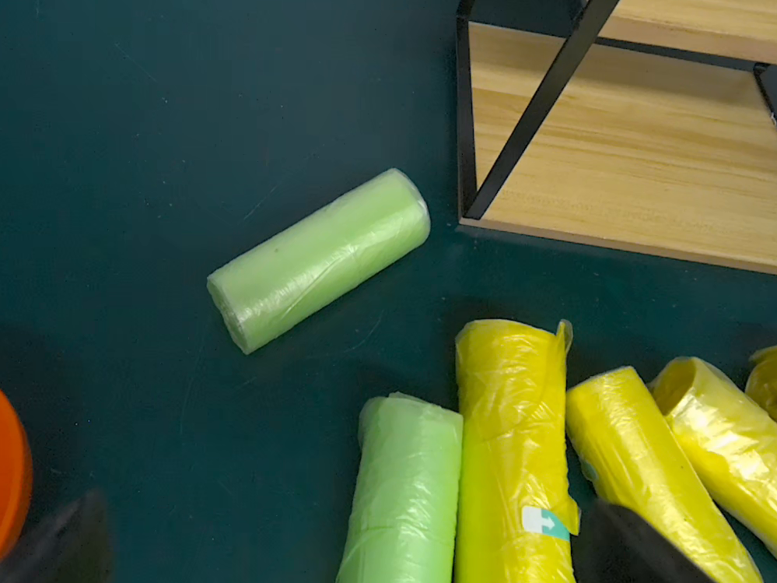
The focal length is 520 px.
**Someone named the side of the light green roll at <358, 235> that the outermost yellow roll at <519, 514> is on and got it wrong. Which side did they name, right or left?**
Left.

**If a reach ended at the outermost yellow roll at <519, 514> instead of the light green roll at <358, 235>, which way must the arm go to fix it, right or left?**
Left.

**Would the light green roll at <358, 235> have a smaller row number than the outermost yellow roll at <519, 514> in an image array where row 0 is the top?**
Yes.

